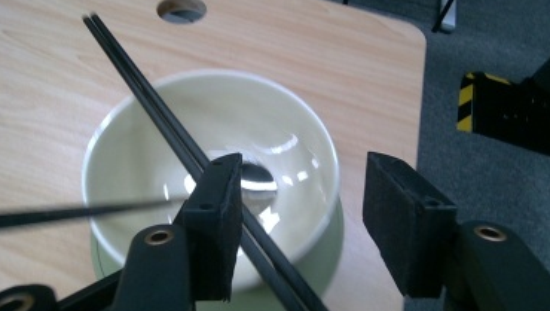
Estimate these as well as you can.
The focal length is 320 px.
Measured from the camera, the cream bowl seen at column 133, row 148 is 6.8 inches away.
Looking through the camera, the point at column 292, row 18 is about 13.2 inches away.
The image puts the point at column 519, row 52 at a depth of 55.1 inches.
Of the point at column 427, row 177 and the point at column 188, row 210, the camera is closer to the point at column 188, row 210.
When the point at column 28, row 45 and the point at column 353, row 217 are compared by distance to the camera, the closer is the point at column 353, row 217.
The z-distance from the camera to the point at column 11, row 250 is 7.5 inches.
